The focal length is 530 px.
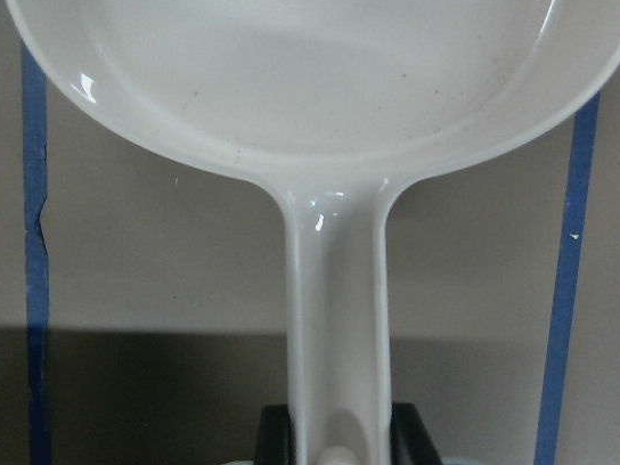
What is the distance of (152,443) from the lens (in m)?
0.24

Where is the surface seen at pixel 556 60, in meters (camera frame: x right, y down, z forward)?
(0.092, -0.064, 0.200)

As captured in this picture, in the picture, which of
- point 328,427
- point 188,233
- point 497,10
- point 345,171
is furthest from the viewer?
point 188,233

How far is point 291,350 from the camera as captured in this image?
157 millimetres

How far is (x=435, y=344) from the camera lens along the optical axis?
0.801 feet

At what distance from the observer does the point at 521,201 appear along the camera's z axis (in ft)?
0.78

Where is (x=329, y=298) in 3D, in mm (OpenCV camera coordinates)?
(6, 20, 158)

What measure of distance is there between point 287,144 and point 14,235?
0.430 ft

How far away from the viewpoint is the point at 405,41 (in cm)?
20.3

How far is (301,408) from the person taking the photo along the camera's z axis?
0.487 feet

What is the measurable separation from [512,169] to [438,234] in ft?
0.14

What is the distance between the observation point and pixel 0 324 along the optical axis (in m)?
0.23

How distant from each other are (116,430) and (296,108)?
0.17 m

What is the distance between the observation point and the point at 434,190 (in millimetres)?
236

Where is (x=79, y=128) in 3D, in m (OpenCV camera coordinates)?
(-0.099, -0.045, 0.227)

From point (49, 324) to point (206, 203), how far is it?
90 millimetres

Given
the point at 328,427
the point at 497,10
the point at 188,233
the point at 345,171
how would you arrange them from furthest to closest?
1. the point at 188,233
2. the point at 497,10
3. the point at 345,171
4. the point at 328,427

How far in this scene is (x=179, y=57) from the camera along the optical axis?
0.20m

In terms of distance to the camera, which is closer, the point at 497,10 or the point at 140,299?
the point at 497,10

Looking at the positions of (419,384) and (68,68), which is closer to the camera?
(68,68)

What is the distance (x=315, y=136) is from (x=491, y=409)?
0.15 meters

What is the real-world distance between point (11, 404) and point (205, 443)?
0.298 ft

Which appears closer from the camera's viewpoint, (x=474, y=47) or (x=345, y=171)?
(x=345, y=171)
